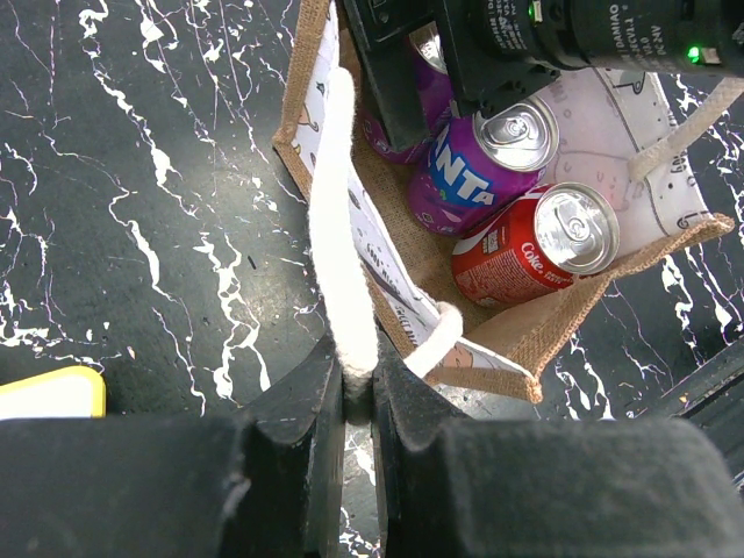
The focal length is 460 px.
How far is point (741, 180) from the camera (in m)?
0.434
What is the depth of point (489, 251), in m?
0.286
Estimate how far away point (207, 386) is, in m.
0.305
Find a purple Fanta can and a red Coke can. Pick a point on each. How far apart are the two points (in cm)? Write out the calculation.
Purple Fanta can: pixel (484, 162), depth ≈ 25.1 cm
Red Coke can: pixel (556, 235), depth ≈ 24.8 cm
Gap in the image plane ≈ 5.6 cm
Depth gap = 25.1 − 24.8 = 0.3 cm
Straight-line distance = √(gap in the image plane² + depth gap²) = √(5.6² + 0.3²) = 5.6 cm
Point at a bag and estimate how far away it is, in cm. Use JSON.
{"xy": [613, 113], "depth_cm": 24.0}
